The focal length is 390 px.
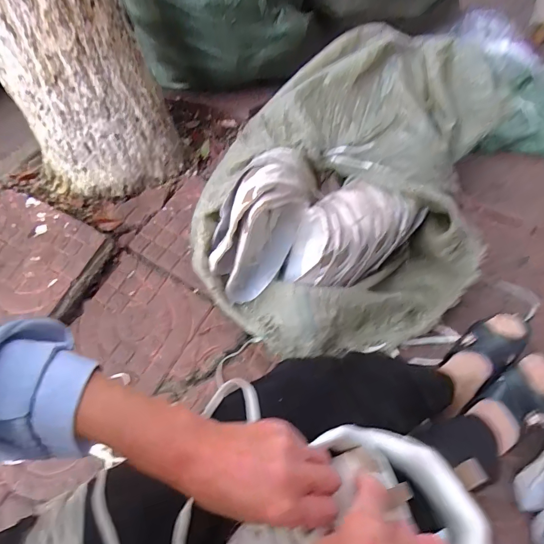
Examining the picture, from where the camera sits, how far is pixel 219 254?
0.729 metres

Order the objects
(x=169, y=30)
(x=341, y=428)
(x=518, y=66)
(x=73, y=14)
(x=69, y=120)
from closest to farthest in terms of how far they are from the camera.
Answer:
(x=341, y=428) < (x=73, y=14) < (x=69, y=120) < (x=169, y=30) < (x=518, y=66)

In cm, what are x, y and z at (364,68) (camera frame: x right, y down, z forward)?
(18.6, -41.3, 82.8)

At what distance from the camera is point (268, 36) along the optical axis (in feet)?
3.795

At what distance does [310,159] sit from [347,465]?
544 millimetres

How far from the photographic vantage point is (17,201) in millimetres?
963

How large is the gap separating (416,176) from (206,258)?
16.27 inches

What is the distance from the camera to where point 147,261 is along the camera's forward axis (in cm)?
86.8

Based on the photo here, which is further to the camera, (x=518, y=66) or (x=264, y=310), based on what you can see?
(x=518, y=66)

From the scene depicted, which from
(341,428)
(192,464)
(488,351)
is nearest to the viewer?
(192,464)

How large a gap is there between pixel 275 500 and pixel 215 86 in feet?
4.225

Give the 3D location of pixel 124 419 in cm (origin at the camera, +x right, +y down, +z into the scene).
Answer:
(-10.4, 10.4, 26.2)

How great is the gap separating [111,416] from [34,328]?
92 mm

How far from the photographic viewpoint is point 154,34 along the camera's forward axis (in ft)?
3.349

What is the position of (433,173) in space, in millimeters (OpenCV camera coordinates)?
(300, -181, 755)

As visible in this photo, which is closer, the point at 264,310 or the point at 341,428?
the point at 341,428

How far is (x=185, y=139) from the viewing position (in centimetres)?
113.0

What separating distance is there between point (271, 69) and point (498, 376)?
1101 millimetres

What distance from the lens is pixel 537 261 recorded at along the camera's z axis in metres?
0.845

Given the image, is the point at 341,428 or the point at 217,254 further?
the point at 217,254

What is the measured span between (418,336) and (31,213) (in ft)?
3.017

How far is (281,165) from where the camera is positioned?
27.56 inches

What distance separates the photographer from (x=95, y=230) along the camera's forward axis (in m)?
0.858
